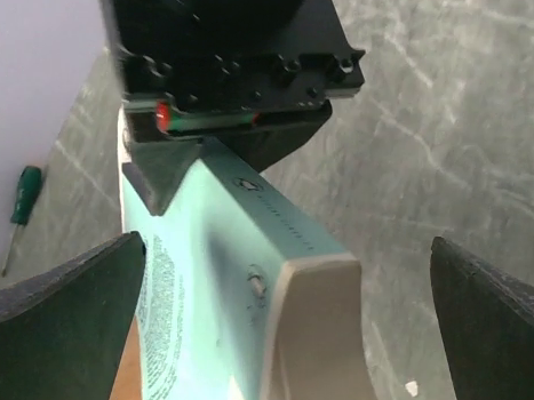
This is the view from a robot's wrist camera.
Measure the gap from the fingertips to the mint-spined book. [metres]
0.042 m
